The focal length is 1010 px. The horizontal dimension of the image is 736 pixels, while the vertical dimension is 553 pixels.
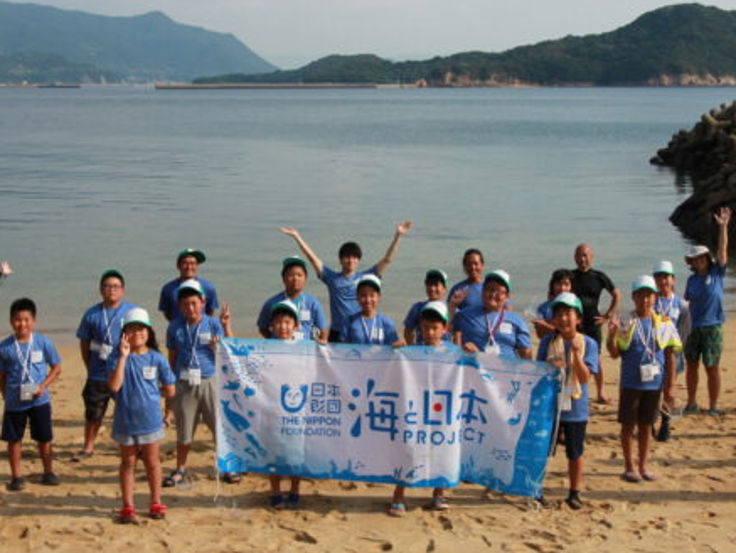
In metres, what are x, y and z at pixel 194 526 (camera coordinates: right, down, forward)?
(-1.24, 1.79, 7.24)

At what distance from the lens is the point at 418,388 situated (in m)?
7.40

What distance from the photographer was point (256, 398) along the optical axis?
7.59m

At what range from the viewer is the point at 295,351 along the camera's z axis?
756cm

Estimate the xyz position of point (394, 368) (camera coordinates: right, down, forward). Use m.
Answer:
(0.20, 0.68, 7.44)

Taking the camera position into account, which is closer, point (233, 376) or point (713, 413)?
point (233, 376)

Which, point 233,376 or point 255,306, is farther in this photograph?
point 255,306

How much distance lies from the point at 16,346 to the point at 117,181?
112 feet

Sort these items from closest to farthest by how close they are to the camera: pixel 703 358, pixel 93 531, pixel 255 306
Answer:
1. pixel 93 531
2. pixel 703 358
3. pixel 255 306

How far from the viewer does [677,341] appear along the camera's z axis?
27.0 feet

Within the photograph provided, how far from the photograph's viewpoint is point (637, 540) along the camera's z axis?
696 centimetres

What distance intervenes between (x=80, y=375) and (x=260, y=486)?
5.35 metres

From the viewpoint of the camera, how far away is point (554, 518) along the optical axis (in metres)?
7.36

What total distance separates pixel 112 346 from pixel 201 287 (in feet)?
2.89

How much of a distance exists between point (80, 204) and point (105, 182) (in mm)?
7458

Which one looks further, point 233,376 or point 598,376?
point 598,376

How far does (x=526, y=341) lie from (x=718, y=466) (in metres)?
2.30

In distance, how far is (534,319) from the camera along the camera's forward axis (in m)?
8.14

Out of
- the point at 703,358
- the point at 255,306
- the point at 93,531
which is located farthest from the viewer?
the point at 255,306

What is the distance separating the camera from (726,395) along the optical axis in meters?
11.2

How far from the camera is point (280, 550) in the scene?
6811 mm

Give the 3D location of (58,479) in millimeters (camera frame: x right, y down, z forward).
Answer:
(-2538, 1665, 8334)

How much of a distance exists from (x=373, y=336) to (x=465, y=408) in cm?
99
